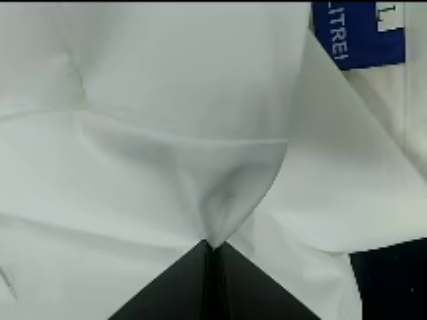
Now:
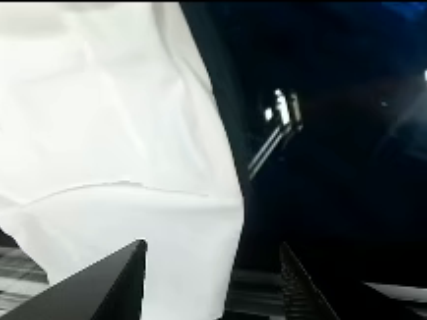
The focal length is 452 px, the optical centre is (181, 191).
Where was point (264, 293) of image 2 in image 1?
out of view
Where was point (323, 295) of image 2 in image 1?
on the gripper
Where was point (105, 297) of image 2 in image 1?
on the gripper
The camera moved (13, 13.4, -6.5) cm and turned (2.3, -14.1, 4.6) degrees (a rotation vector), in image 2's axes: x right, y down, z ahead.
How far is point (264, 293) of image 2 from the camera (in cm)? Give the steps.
In image 1: out of view, so can't triangulate
Estimated depth: about 38.1 cm
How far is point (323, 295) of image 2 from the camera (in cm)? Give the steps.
In image 1: it moves with the camera, so can't triangulate
Estimated depth: about 13.8 cm
